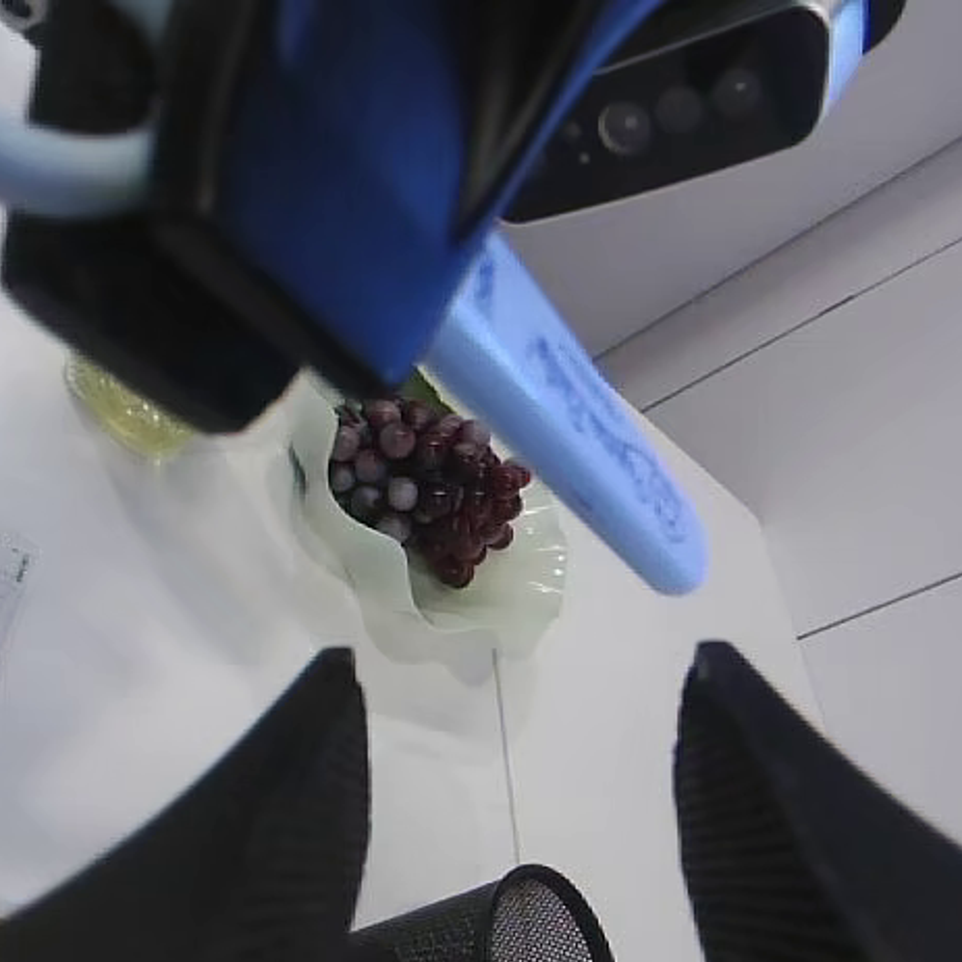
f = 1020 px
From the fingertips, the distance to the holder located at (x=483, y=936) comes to 262 mm.
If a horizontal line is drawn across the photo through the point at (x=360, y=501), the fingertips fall below it.
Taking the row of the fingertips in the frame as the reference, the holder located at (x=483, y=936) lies below it.
